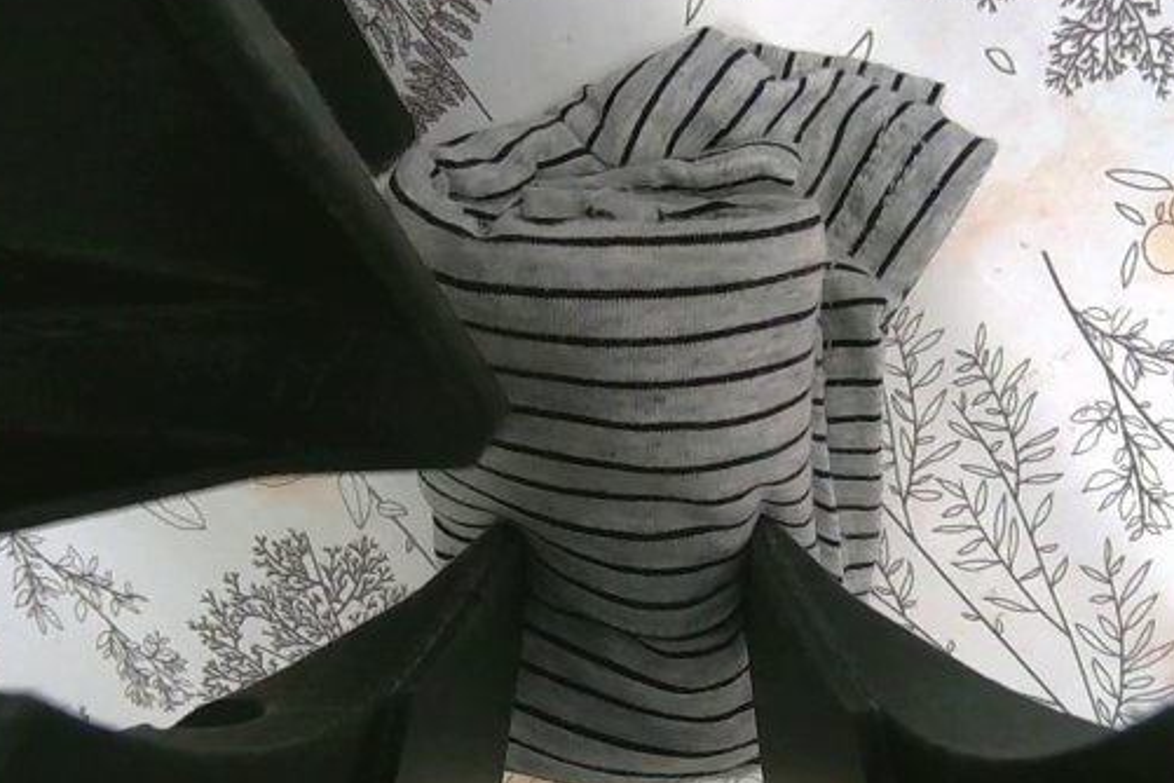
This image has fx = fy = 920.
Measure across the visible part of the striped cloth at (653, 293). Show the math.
Actual size ~ 12.6 cm
Opposite edges: (518, 770), (727, 35)
Apparent size = sqrt((727 - 518)**2 + (770 - 35)**2) = 764 px
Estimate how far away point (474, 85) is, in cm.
16.1
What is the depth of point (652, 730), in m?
0.144
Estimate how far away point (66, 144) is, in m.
0.068
